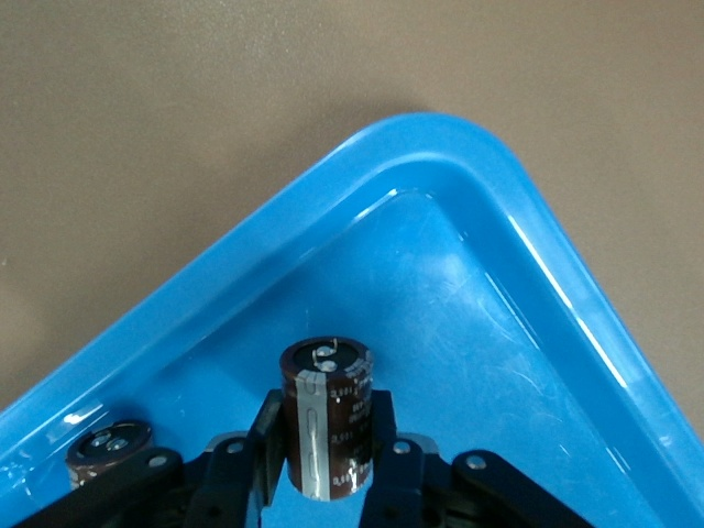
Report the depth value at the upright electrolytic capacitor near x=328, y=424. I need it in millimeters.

Looks like 129 millimeters.

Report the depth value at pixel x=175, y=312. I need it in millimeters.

Looks like 136 millimeters.

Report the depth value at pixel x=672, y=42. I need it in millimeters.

Looks like 145 millimeters.

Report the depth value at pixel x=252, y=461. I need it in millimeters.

Looks like 111 millimeters.

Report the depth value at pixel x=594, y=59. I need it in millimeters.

Looks like 147 millimeters.

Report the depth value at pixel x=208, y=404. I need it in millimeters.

Looks like 175 millimeters.

